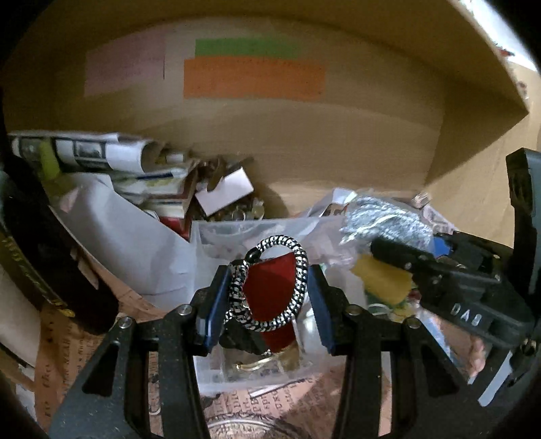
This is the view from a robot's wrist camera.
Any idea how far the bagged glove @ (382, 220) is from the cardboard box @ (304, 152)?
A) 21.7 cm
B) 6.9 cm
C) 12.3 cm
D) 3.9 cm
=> A)
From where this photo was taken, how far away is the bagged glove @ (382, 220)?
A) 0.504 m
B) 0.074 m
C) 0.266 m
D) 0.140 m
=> D)
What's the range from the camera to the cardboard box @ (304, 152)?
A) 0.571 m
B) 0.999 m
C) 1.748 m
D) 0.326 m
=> D)
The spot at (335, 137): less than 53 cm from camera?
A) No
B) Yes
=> B)
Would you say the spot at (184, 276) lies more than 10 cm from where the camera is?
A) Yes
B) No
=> A)
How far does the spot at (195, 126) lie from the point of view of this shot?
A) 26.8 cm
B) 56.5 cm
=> A)
